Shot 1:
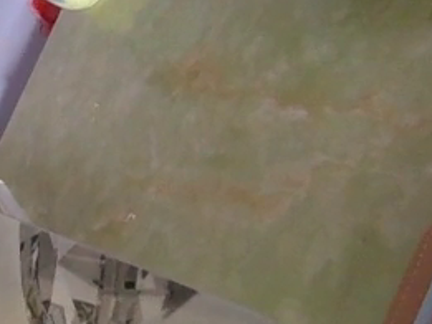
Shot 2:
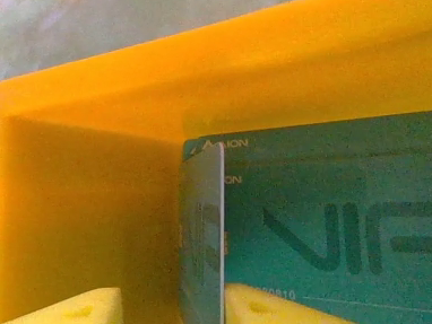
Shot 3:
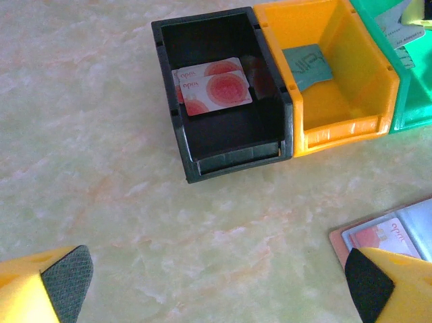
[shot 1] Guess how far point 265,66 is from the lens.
About 33.5 cm.
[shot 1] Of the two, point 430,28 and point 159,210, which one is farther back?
My answer is point 159,210.
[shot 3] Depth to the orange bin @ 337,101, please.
I'd estimate 35.3 cm.
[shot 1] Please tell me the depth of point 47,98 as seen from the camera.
56.0 cm.
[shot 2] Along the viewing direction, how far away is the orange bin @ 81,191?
Approximately 13.3 cm.
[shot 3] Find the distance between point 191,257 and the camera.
Somewhere near 28.1 cm.
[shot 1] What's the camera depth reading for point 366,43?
Maybe 28.7 cm.
